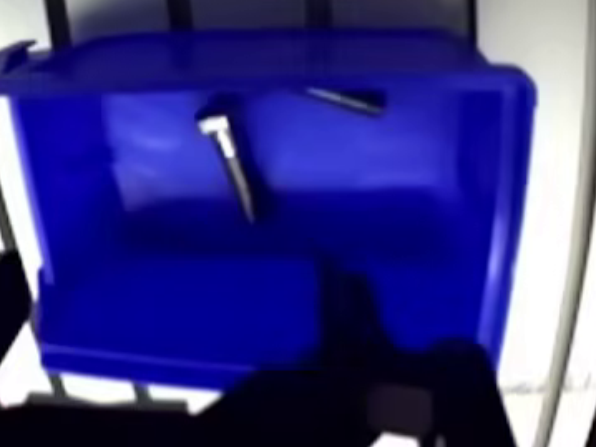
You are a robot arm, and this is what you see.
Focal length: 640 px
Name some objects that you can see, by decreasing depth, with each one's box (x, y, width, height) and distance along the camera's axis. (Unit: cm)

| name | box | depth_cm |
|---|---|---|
| silver metal bolt | [198, 113, 58, 110] | 22.0 |
| silver metal bolt | [304, 88, 81, 28] | 21.5 |

